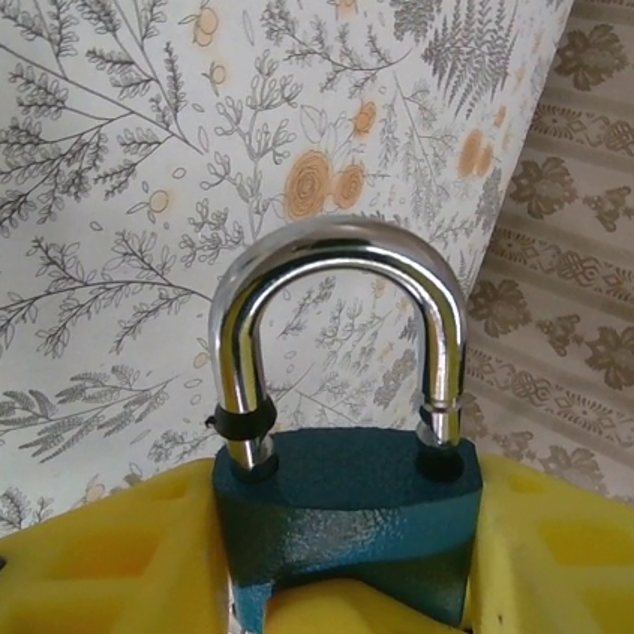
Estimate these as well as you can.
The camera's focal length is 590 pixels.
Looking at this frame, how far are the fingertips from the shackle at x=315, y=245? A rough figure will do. 0.05 m.
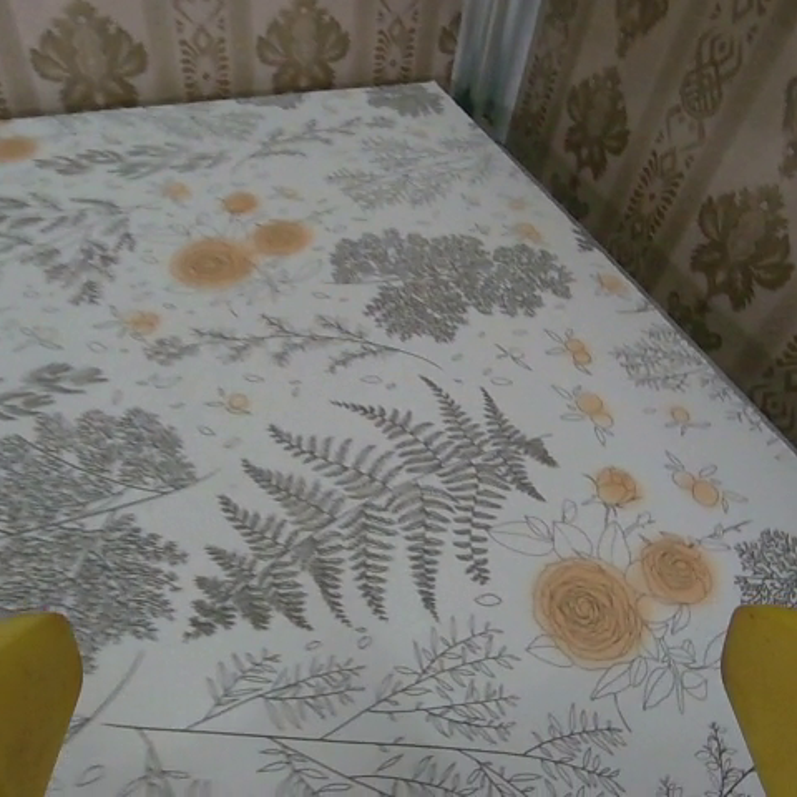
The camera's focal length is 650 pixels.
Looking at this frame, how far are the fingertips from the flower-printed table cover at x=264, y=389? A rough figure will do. 0.20 m.
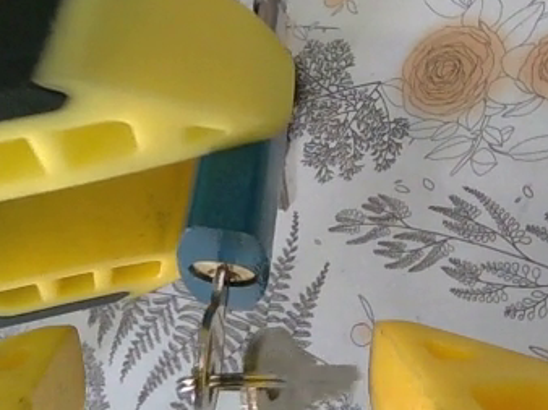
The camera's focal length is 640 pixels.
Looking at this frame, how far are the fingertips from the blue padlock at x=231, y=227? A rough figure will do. 0.02 m.
